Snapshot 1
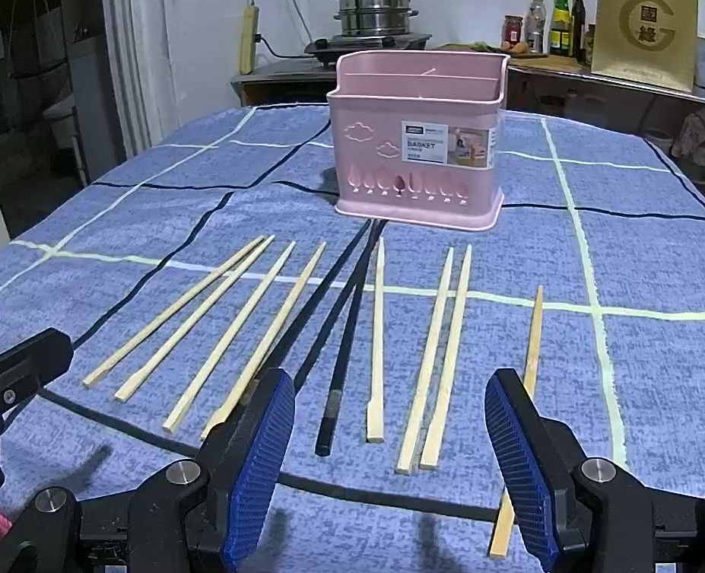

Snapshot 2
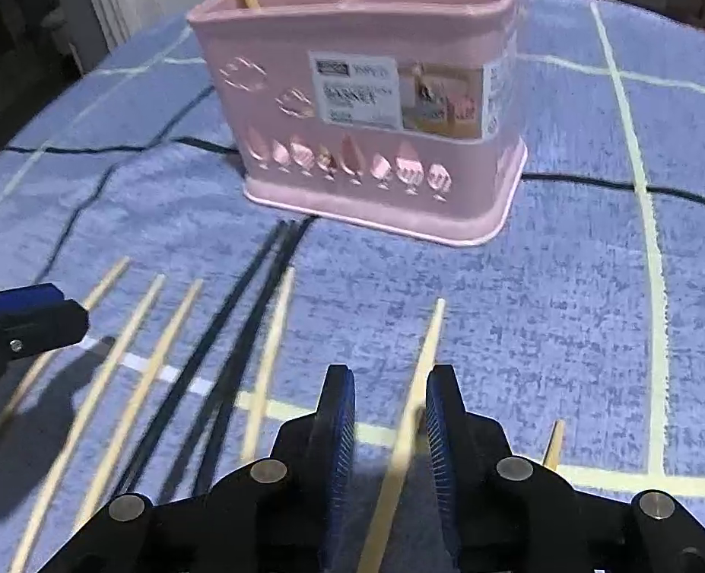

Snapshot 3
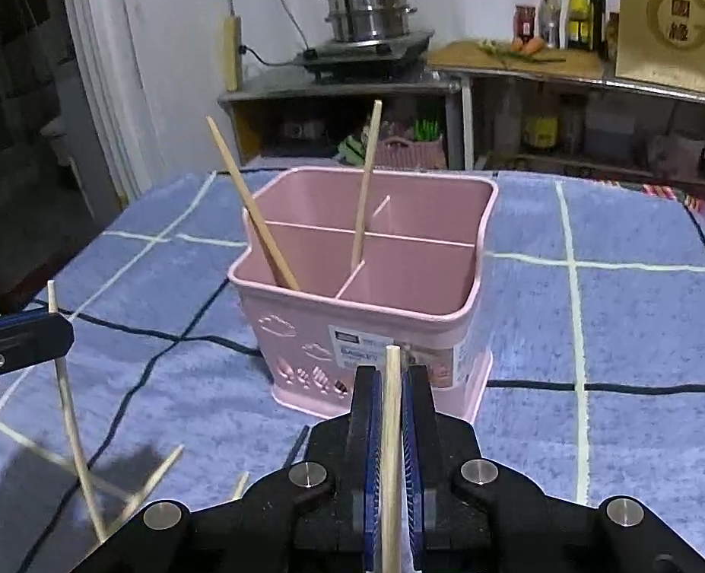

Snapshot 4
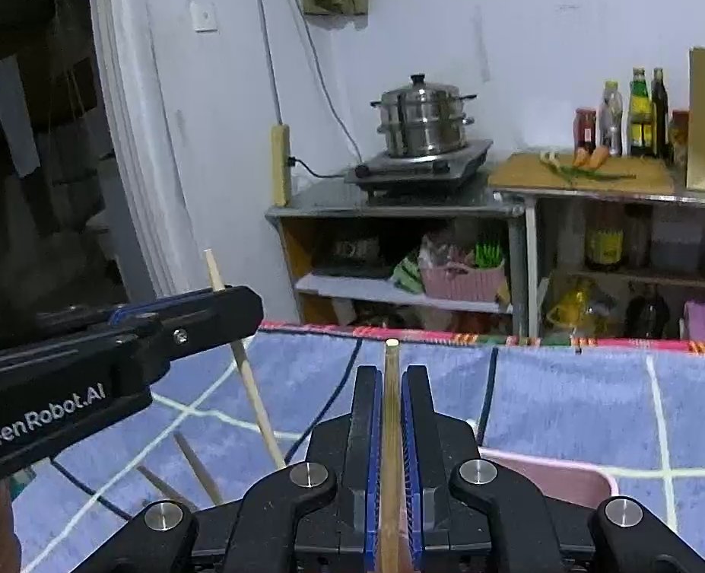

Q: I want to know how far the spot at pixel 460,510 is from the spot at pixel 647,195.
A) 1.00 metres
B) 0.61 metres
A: A) 1.00 metres
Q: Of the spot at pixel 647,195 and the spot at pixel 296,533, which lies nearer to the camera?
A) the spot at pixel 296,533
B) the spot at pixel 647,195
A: A) the spot at pixel 296,533
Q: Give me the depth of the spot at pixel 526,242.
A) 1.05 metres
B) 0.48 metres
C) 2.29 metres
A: A) 1.05 metres
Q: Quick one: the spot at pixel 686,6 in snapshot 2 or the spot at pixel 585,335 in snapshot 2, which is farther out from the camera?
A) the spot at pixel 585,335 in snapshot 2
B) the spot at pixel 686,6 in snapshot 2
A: B) the spot at pixel 686,6 in snapshot 2
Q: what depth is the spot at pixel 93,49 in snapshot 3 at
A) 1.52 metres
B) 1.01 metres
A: B) 1.01 metres
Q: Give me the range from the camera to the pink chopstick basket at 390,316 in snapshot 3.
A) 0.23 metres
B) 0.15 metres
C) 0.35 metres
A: A) 0.23 metres
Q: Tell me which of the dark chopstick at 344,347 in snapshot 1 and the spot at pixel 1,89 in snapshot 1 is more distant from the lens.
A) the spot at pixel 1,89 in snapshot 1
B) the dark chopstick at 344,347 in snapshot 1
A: A) the spot at pixel 1,89 in snapshot 1
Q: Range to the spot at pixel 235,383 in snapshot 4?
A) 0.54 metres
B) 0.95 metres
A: A) 0.54 metres
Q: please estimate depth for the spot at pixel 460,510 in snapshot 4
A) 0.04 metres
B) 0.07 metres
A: B) 0.07 metres
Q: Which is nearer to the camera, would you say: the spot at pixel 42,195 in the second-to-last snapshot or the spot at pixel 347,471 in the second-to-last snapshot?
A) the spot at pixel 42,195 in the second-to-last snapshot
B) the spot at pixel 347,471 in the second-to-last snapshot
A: B) the spot at pixel 347,471 in the second-to-last snapshot
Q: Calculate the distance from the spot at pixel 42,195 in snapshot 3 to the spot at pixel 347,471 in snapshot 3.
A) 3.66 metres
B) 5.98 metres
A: A) 3.66 metres
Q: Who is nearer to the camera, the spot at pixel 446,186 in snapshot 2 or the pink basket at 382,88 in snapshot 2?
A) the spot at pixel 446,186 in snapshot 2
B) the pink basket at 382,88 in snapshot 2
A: B) the pink basket at 382,88 in snapshot 2
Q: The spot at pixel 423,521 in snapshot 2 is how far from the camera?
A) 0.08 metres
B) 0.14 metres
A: B) 0.14 metres
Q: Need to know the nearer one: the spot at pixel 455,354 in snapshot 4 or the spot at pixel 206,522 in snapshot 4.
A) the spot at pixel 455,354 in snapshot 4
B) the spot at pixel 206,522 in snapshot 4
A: B) the spot at pixel 206,522 in snapshot 4
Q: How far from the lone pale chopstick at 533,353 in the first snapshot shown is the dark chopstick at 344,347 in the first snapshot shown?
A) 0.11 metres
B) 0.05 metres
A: A) 0.11 metres
